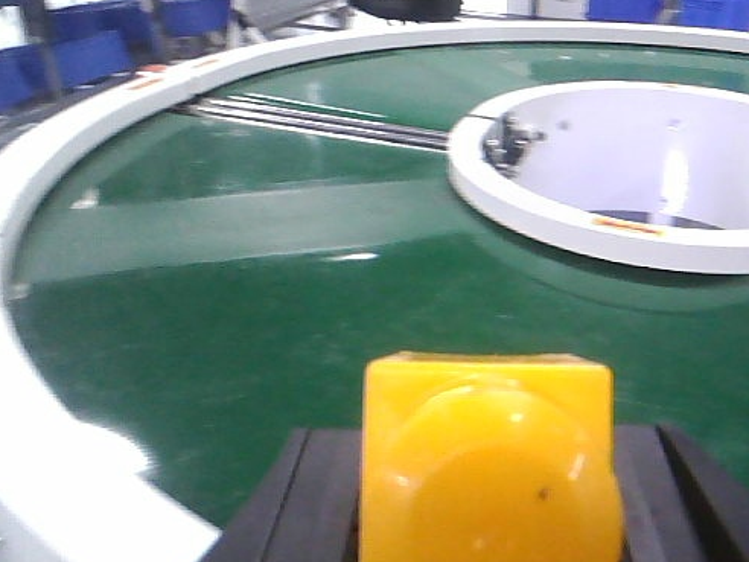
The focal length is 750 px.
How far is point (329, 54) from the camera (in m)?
1.553
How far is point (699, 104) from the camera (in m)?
1.291
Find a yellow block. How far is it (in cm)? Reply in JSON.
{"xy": [490, 504], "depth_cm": 8.8}
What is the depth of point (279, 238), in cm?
83.1
